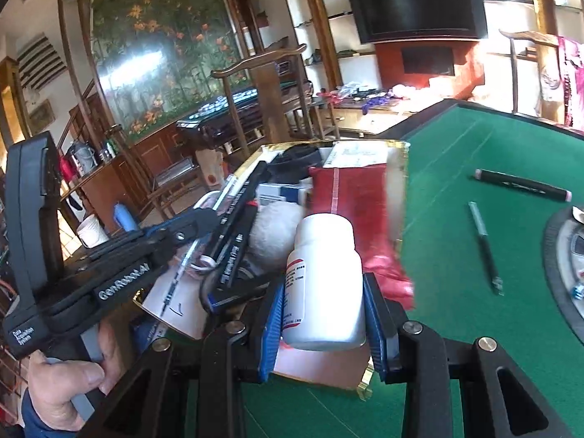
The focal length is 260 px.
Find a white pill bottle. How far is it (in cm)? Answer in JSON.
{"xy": [325, 276], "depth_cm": 10.1}
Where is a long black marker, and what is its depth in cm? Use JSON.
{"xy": [524, 185], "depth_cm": 25.9}
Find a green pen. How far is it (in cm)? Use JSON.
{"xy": [484, 243], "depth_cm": 22.1}
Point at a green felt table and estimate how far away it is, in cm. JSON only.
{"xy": [471, 314], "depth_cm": 17.1}
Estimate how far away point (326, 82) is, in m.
2.713
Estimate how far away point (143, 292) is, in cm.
21.2
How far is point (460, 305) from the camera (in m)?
0.181
